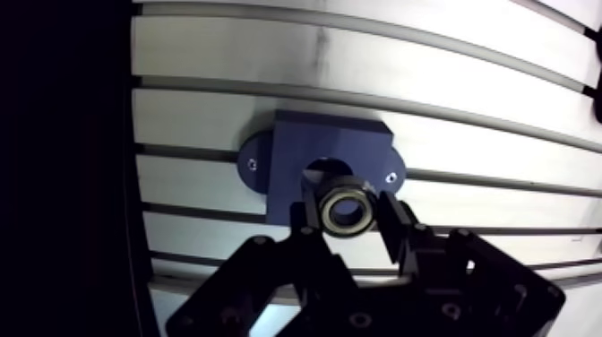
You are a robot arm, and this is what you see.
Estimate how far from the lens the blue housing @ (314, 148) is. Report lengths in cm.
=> approx. 21.2 centimetres
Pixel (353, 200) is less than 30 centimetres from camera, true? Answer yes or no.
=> yes
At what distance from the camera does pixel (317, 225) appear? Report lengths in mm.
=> approx. 142 millimetres
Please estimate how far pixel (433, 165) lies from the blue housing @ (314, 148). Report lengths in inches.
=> approx. 3.9 inches
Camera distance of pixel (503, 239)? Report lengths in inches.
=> approx. 11.0 inches
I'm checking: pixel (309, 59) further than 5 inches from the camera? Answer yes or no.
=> yes
